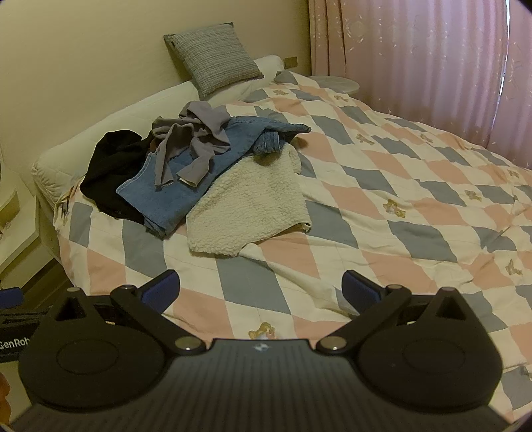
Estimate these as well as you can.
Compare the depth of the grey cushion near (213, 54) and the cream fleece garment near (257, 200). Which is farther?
the grey cushion
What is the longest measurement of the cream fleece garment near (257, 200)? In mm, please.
300 mm
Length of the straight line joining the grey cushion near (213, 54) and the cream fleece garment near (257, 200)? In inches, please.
34.1 in
